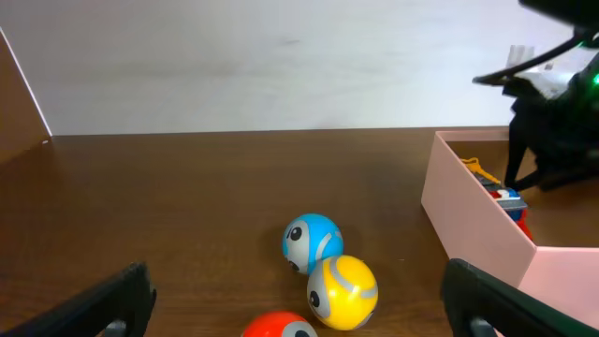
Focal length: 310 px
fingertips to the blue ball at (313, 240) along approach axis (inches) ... 6
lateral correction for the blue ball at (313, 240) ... right
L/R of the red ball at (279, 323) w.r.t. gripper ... left
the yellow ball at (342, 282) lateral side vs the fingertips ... right
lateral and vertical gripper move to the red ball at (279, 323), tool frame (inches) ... left by 1, down by 4
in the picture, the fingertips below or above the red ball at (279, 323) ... above
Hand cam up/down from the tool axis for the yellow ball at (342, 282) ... down
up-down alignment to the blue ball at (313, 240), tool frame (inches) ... down by 4
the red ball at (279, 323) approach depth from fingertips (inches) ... 3
